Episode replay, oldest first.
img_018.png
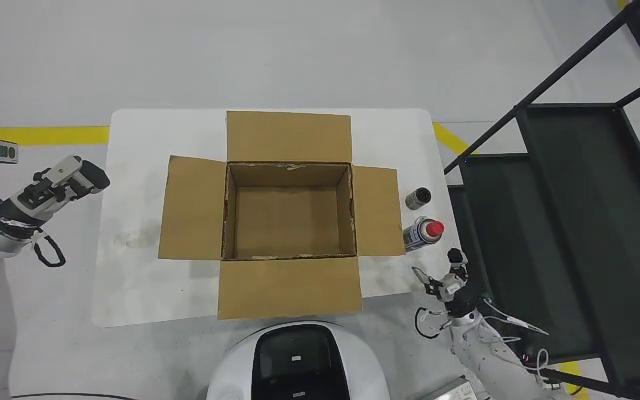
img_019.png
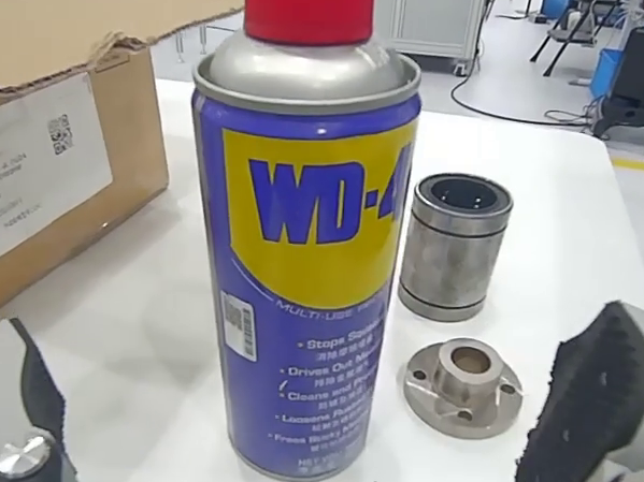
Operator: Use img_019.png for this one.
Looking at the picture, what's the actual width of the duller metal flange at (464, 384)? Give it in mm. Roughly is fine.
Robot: 46mm
